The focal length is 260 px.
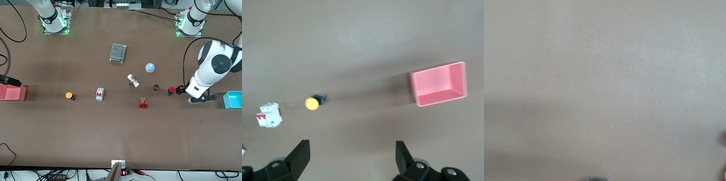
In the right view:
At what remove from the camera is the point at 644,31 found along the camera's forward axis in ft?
1.08

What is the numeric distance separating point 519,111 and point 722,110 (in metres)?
0.25

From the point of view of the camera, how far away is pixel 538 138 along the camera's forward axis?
1.050ft

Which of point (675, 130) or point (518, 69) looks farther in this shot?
point (675, 130)

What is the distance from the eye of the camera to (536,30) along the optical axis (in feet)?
1.04

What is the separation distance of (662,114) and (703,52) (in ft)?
0.29

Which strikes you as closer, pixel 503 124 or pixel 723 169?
pixel 503 124

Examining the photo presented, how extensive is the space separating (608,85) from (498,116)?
0.469 ft

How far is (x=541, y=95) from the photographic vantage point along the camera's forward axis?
0.32 meters

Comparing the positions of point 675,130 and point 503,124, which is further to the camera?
point 675,130

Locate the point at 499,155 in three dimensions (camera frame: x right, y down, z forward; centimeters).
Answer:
(-13.5, 8.3, 31.5)

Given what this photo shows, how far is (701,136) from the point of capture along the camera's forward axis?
34.3 cm

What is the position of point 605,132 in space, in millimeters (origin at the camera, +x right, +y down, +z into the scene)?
(0, 54, 330)

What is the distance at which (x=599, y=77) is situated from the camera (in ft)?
1.07

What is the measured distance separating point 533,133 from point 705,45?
0.24 m

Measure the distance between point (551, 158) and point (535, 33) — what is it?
15.6 centimetres

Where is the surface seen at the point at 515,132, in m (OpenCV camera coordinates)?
(-0.113, 0.053, 0.317)

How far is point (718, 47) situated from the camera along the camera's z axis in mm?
341

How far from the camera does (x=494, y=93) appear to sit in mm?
312

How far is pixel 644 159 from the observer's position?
33.6 cm

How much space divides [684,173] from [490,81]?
0.27m
